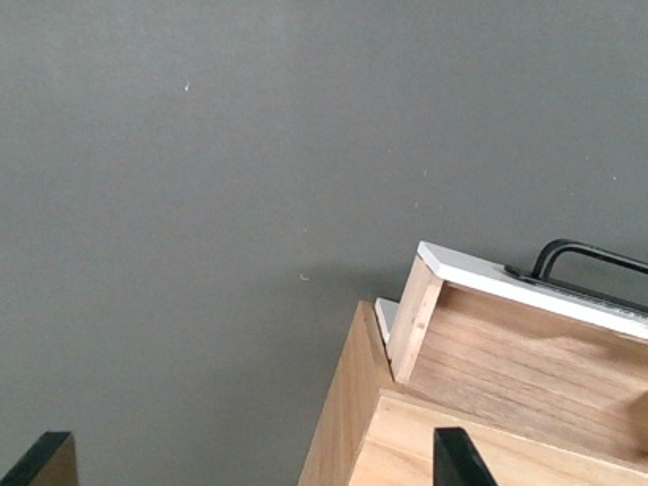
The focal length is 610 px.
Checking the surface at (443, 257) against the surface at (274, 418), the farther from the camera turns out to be the surface at (274, 418).
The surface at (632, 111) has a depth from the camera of 552mm.
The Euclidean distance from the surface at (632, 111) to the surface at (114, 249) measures 489mm.
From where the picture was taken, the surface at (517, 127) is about 554mm away.
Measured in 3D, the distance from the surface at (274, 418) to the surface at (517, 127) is 360mm.
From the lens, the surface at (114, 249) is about 573mm away.
